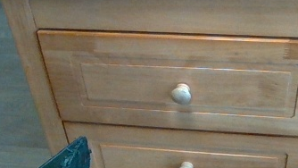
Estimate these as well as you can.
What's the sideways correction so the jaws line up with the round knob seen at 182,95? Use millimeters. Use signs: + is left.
31
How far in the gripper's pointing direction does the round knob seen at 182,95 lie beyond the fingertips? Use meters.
0.298
